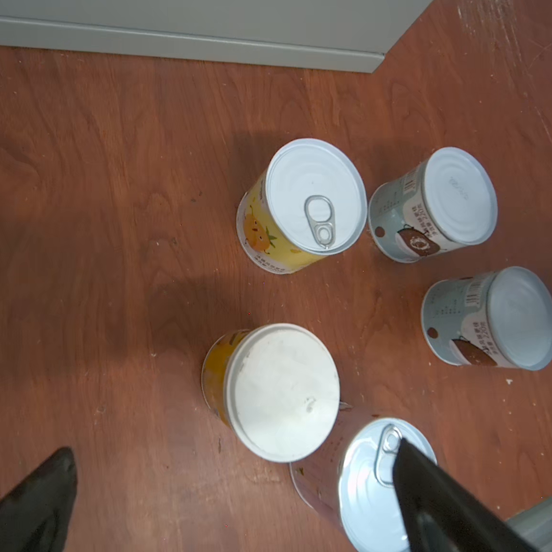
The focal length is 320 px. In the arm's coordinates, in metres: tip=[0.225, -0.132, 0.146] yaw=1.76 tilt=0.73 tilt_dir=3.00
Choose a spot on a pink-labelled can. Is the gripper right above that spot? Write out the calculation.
Pink-labelled can: at (342, 478)
Spot straight below the gripper: (176, 400)
Error right in the image ≈ 0.089 m
Error up in the image ≈ -0.036 m
Image right, in the arm's axes = (cos(yaw), sin(yaw)) = (cos(1.76), sin(1.76)) = (-0.188, 0.982)
Image up, in the arm's axes = (-sin(yaw), cos(yaw)) = (-0.982, -0.188)
Move = error right × image right + error up × image up = 0.089 × (-0.188, 0.982) + (-0.036) × (-0.982, -0.188) = (0.019, 0.094) m
Target = tip + move = (0.225, -0.132) + (0.019, 0.094) = (0.244, -0.038) m
Distance to move = √(0.019² + 0.094²) = 0.096 m
Lined up (within 0.02 m)? 0.096 ≥ 0.02, so no
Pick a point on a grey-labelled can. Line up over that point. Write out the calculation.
Grey-labelled can: at (489, 317)
Spot straight below the gripper: (176, 400)
Error right in the image ≈ 0.222 m
Error up in the image ≈ 0.053 m
Image right, in the arm's axes = (cos(yaw), sin(yaw)) = (cos(1.76), sin(1.76)) = (-0.188, 0.982)
Image up, in the arm's axes = (-sin(yaw), cos(yaw)) = (-0.982, -0.188)
Move = error right × image right + error up × image up = 0.222 × (-0.188, 0.982) + 0.053 × (-0.982, -0.188) = (-0.094, 0.208) m
Target = tip + move = (0.225, -0.132) + (-0.094, 0.208) = (0.131, 0.076) m
Distance to move = √((-0.094)² + 0.208²) = 0.228 m
Already lined up (within 0.02 m)? 0.228 ≥ 0.02, so no
